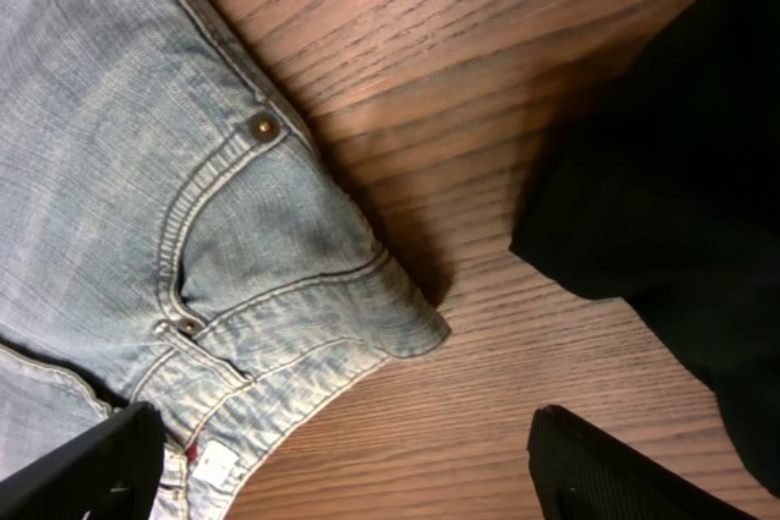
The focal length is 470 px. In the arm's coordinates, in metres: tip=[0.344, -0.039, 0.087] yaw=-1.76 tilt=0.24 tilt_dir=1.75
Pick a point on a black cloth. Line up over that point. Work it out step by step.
Black cloth: pixel (665, 221)
Going straight down, the gripper lands at: (404, 228)
Error right in the image: about 0.072 m
Error up in the image: about 0.025 m
Image right, in the arm's axes = (cos(yaw), sin(yaw)) = (cos(-1.76), sin(-1.76)) = (-0.188, -0.982)
Image up, in the arm's axes = (-sin(yaw), cos(yaw)) = (0.982, -0.188)
Move = error right * image right + error up * image up = 0.072 * (-0.188, -0.982) + 0.025 * (0.982, -0.188) = (0.011, -0.075) m
Goal = tip + move = (0.344, -0.039) + (0.011, -0.075) = (0.355, -0.114) m
Distance to move = sqrt(0.011^2 + (-0.075)^2) = 0.076 m
Lined up already (within 0.02 m)? 0.076 >= 0.02, so no
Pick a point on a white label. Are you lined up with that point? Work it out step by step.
White label: pixel (215, 457)
Going straight down, the gripper lands at: (404, 228)
Error right in the image: about -0.091 m
Error up in the image: about -0.142 m
Image right, in the arm's axes = (cos(yaw), sin(yaw)) = (cos(-1.76), sin(-1.76)) = (-0.188, -0.982)
Image up, in the arm's axes = (-sin(yaw), cos(yaw)) = (0.982, -0.188)
Move = error right * image right + error up * image up = -0.091 * (-0.188, -0.982) + (-0.142) * (0.982, -0.188) = (-0.122, 0.116) m
Goal = tip + move = (0.344, -0.039) + (-0.122, 0.116) = (0.222, 0.077) m
Distance to move = sqrt((-0.122)^2 + 0.116^2) = 0.168 m
Lined up (within 0.02 m)? 0.168 >= 0.02, so no
